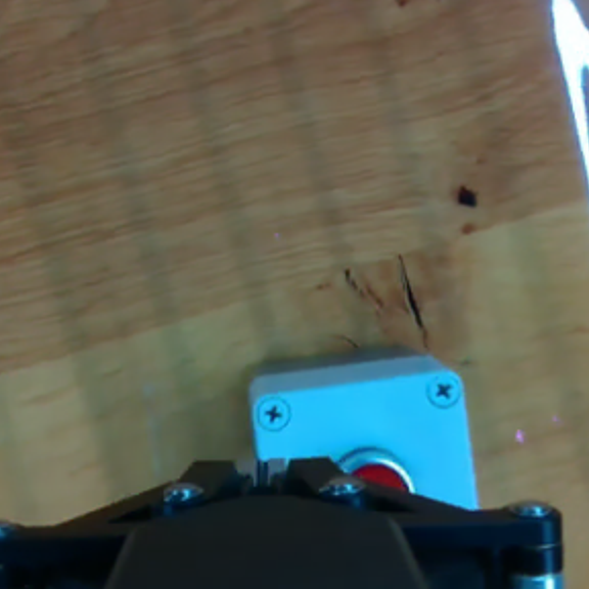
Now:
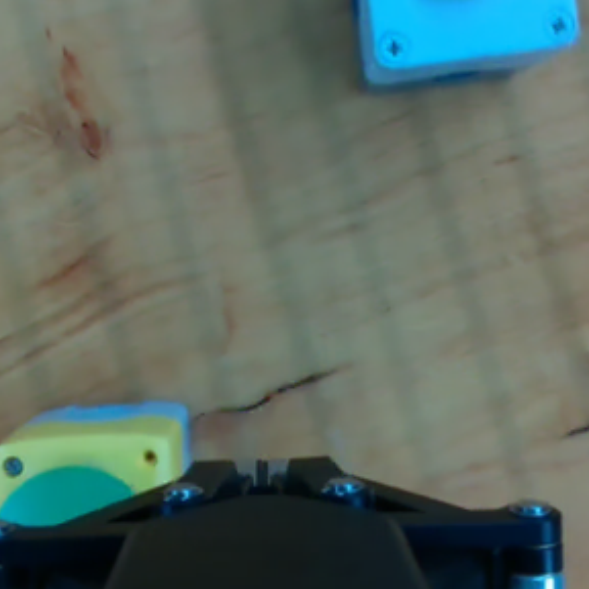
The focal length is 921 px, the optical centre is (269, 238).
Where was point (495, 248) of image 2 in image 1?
out of view
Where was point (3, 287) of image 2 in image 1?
out of view
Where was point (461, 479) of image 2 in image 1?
out of view
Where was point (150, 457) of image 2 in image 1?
out of view
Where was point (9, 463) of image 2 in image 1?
out of view
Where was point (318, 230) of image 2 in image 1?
out of view
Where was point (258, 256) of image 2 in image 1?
out of view
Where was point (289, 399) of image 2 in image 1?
out of view
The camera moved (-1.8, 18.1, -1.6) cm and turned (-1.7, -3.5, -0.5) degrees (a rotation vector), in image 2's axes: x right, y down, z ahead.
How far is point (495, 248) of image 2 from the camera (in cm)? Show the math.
Same point in image 1: out of view, so can't triangulate
Depth by eye ≈ 42.5 cm
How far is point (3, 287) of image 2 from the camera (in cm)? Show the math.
Same point in image 1: out of view, so can't triangulate
Depth by eye ≈ 42.7 cm
